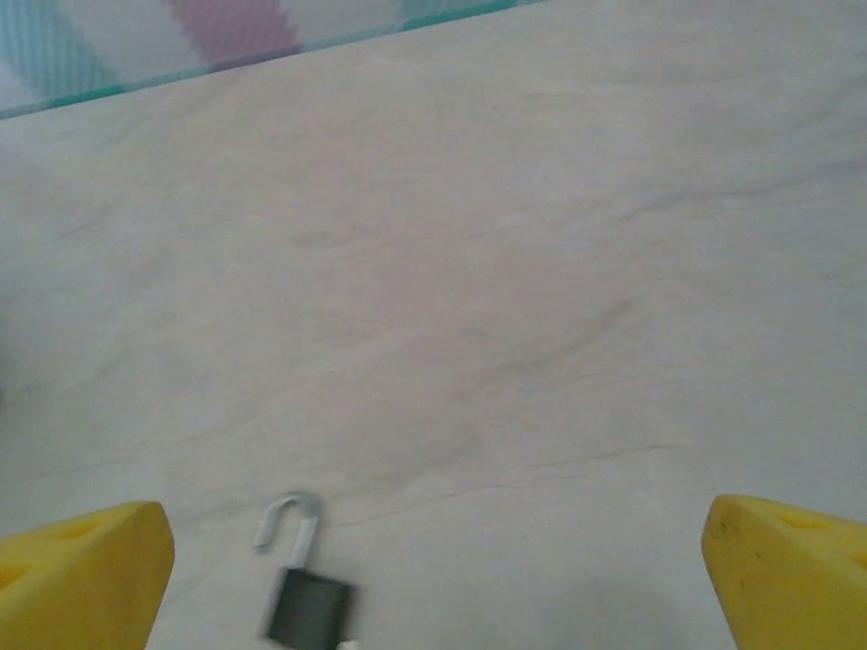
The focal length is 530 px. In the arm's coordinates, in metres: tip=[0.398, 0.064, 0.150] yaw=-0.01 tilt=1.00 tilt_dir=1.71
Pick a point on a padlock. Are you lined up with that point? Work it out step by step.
Padlock: at (308, 607)
Spot straight below the gripper: (511, 584)
Offset right in the image ≈ -0.083 m
Offset up in the image ≈ -0.008 m
Image right, in the arm's axes = (cos(yaw), sin(yaw)) = (cos(-0.01), sin(-0.01)) = (1.000, -0.010)
Image up, in the arm's axes = (-sin(yaw), cos(yaw)) = (0.010, 1.000)
Move = offset right * image right + offset up * image up = -0.083 * (1.000, -0.010) + (-0.008) * (0.010, 1.000) = (-0.083, -0.007) m
Goal = tip + move = (0.398, 0.064) + (-0.083, -0.007) = (0.315, 0.057) m
Distance to move = sqrt((-0.083)^2 + (-0.007)^2) = 0.083 m
Lined up (within 0.02 m)? 0.083 >= 0.02, so no
